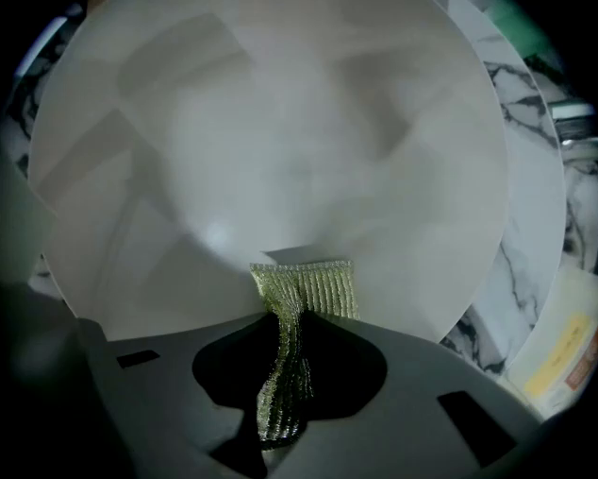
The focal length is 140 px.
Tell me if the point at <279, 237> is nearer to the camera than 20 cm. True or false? true
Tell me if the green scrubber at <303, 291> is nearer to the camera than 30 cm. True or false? true
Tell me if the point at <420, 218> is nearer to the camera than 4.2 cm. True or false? false
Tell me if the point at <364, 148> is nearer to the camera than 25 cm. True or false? true
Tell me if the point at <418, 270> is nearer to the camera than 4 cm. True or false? false
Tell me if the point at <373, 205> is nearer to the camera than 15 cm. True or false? true
